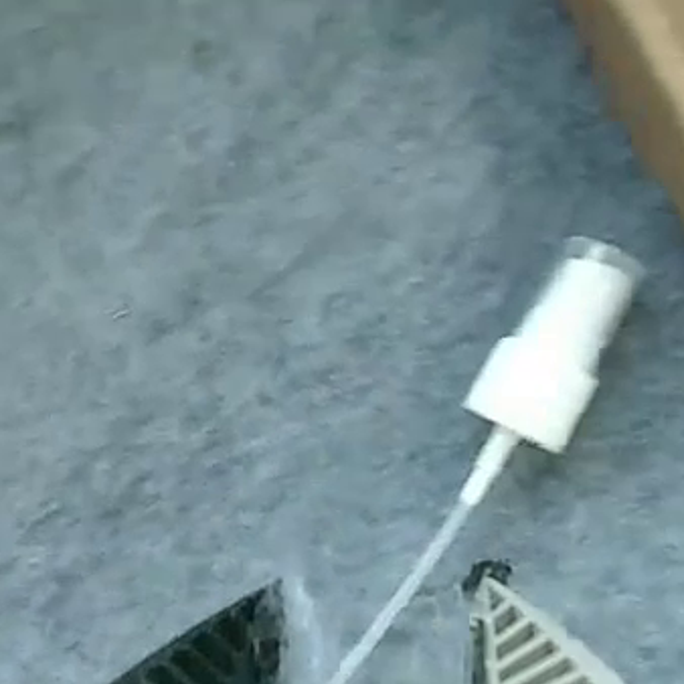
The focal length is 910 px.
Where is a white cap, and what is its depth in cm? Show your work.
Position in the image: (535, 387)
Opposite edges: (509, 434), (611, 245)
Size in pixels = √((611 − 509)² + (434 − 245)²) = 215 px
Physical size ≈ 4.4 cm
Depth = focal length × physical size / size in pixels = 910 × 4.4 / 215 = 18.6 cm
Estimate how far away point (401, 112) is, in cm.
20.8
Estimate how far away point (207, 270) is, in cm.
22.2
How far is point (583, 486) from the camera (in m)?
0.201
